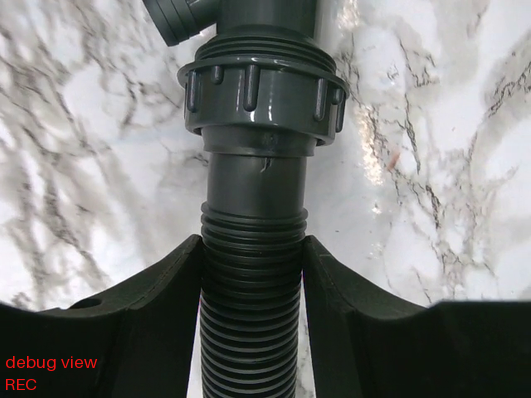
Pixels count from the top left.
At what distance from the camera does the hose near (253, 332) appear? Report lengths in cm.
12.5
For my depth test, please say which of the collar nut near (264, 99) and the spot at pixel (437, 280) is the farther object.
spot at pixel (437, 280)
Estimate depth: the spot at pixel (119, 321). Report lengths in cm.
6.1
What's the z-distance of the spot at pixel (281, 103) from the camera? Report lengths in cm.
10.5
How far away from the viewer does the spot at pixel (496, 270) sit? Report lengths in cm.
21.9
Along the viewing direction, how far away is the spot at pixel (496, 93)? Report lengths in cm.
18.7
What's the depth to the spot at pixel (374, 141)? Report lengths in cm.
19.5
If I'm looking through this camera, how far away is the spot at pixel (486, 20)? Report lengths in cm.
17.7
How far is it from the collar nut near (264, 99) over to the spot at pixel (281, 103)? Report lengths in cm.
0.6
